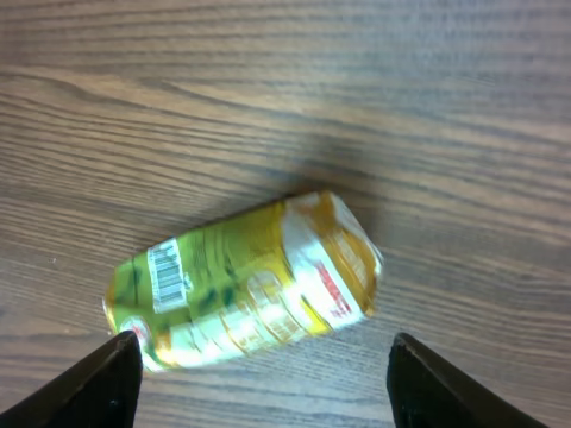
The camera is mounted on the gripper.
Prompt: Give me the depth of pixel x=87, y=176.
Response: 22.6 cm

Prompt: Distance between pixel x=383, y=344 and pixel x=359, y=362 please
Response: 1.8 cm

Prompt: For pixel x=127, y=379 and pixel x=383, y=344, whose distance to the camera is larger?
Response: Pixel x=383, y=344

